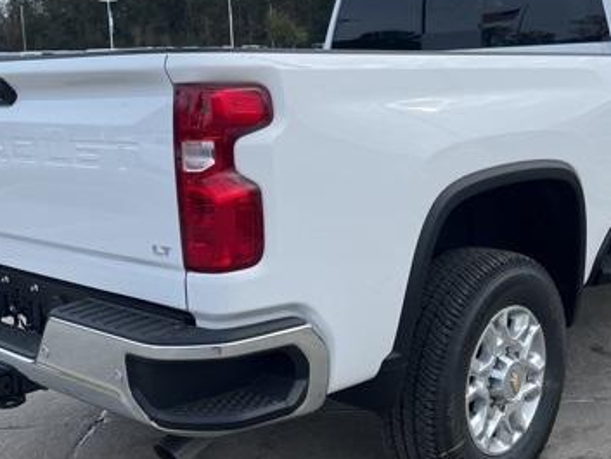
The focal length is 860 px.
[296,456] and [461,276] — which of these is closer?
[461,276]

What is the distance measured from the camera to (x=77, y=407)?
414cm

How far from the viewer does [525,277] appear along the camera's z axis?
2932mm

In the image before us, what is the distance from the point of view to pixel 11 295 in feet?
9.57

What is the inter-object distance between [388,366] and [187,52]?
1089 millimetres

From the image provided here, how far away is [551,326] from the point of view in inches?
123

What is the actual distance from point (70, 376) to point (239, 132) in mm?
848

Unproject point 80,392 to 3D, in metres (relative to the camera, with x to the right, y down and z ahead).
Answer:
(-0.61, 0.45, 2.46)

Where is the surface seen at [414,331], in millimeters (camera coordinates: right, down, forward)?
(344, 321, 2715)

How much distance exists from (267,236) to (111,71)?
60 centimetres

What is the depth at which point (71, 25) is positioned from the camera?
7702 cm

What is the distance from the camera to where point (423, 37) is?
4.43 metres

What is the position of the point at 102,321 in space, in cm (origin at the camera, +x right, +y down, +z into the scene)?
(-53, 24, 236)

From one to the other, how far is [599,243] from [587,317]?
5.30 feet

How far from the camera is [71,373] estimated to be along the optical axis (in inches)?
95.5

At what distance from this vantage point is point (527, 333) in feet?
10.1

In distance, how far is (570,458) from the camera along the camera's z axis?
331 cm

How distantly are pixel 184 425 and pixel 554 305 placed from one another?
1502mm

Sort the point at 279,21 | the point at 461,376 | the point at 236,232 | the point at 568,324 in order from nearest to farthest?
the point at 236,232, the point at 461,376, the point at 568,324, the point at 279,21

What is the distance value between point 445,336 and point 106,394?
1.02 meters

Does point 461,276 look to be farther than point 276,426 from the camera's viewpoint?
No

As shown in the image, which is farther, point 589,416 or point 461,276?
point 589,416

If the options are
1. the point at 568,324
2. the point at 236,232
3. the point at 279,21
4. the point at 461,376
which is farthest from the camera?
the point at 279,21
